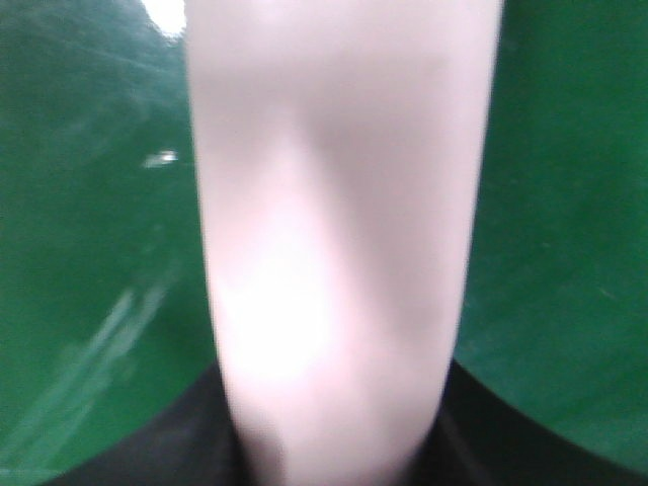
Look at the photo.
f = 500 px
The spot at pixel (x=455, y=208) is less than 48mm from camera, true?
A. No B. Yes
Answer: A. No
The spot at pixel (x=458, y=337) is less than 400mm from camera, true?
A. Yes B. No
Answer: A. Yes
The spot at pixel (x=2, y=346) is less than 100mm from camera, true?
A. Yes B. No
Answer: B. No
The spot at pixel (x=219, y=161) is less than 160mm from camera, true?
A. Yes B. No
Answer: A. Yes
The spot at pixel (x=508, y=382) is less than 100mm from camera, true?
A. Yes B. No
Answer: B. No
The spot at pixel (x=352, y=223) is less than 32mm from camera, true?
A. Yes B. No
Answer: B. No
